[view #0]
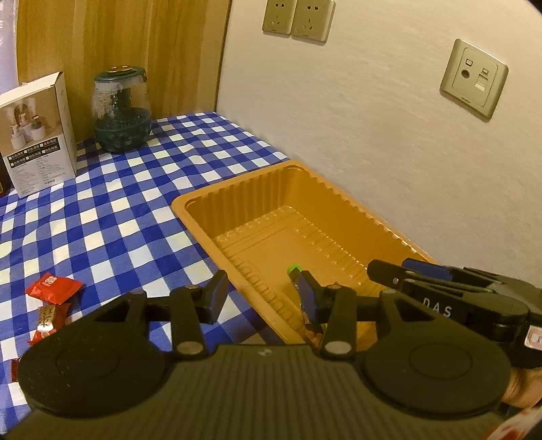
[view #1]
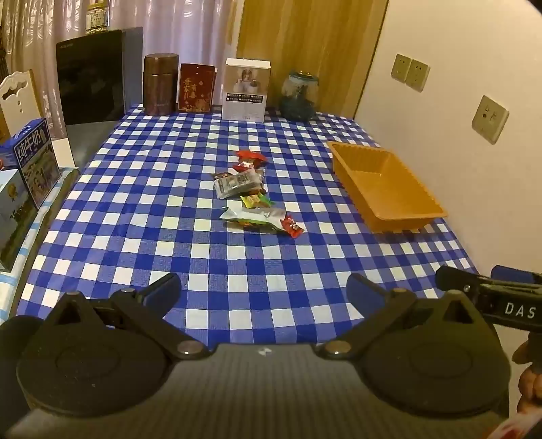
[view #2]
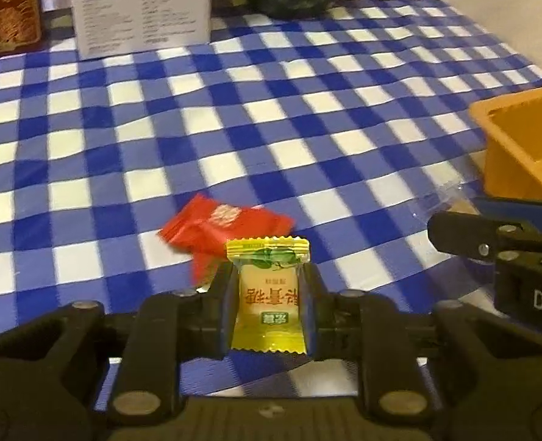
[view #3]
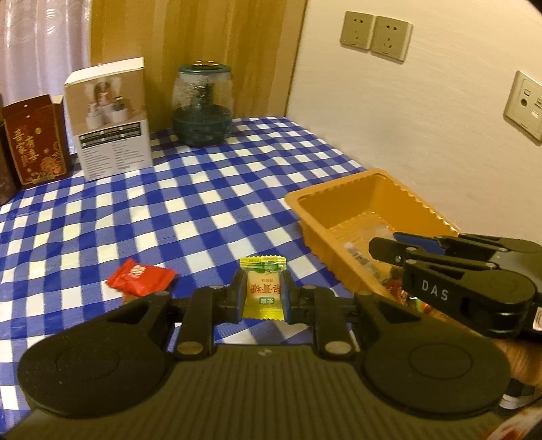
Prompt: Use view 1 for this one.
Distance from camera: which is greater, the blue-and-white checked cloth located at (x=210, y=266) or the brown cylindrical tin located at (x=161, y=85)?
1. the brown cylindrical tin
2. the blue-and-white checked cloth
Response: 1. the brown cylindrical tin

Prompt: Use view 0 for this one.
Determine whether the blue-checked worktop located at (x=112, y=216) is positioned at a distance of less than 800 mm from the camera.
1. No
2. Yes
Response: 2. Yes

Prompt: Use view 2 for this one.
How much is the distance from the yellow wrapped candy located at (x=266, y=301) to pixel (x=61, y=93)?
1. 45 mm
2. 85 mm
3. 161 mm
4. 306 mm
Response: 4. 306 mm

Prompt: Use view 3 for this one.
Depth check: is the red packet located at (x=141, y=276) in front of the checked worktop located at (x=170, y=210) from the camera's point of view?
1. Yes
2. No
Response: 1. Yes

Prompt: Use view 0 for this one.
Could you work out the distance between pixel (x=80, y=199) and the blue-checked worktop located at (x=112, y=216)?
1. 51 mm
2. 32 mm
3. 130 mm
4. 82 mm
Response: 4. 82 mm

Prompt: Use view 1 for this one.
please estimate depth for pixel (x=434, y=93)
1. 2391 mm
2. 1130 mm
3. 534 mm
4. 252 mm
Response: 3. 534 mm

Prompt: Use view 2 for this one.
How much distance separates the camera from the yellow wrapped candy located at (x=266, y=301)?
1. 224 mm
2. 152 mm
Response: 2. 152 mm

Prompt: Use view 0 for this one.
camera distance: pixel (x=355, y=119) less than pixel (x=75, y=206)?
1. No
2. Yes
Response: 1. No

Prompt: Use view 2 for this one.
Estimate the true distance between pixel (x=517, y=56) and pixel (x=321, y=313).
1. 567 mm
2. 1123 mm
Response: 1. 567 mm

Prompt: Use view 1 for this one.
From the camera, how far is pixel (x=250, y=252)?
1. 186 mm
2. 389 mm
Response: 2. 389 mm

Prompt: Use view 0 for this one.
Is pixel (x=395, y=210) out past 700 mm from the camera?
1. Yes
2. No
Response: 2. No

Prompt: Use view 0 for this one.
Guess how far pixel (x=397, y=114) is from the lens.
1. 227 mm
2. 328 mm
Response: 2. 328 mm

